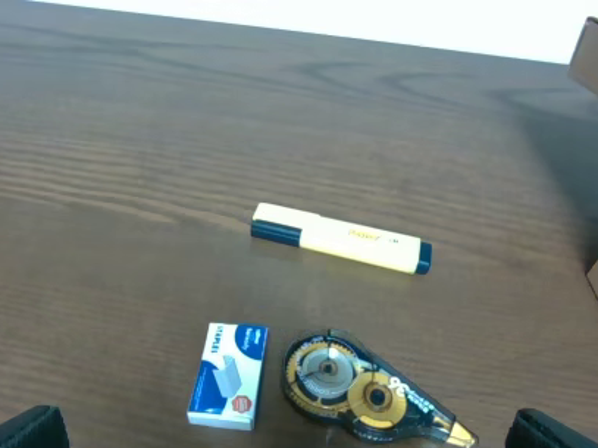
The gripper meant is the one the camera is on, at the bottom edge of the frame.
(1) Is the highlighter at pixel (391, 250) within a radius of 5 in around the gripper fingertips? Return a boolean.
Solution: false
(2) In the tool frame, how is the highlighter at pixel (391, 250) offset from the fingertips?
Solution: right by 2.7 in; down by 2.0 in; forward by 8.0 in
